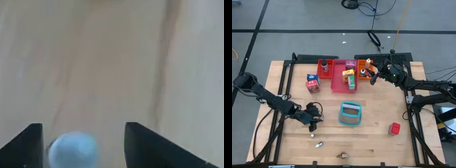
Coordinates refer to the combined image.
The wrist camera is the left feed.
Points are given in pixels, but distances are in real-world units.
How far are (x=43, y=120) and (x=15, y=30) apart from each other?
5.2 centimetres

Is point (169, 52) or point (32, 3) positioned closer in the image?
point (32, 3)

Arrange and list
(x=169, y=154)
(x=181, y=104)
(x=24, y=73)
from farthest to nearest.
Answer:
1. (x=181, y=104)
2. (x=24, y=73)
3. (x=169, y=154)

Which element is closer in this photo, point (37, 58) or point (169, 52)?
point (37, 58)

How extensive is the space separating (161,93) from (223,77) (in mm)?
44

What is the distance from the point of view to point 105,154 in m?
0.158

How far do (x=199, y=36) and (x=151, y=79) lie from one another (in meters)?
0.048

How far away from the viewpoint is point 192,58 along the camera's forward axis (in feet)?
0.656

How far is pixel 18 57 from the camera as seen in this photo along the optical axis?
0.160 m

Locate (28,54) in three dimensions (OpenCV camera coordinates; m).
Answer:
(-0.044, -0.016, 0.163)

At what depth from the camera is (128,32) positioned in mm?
191

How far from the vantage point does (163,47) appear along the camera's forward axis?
196 mm

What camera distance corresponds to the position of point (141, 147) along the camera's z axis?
9.1 centimetres

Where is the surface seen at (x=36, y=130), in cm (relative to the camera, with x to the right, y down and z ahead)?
(-2.3, 1.4, 9.6)

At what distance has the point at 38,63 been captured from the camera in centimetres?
16.3

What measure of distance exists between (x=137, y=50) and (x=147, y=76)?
0.055 ft

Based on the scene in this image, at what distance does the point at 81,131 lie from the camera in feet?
0.517

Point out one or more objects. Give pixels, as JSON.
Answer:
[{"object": "tiny white ball", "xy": [72, 157]}]
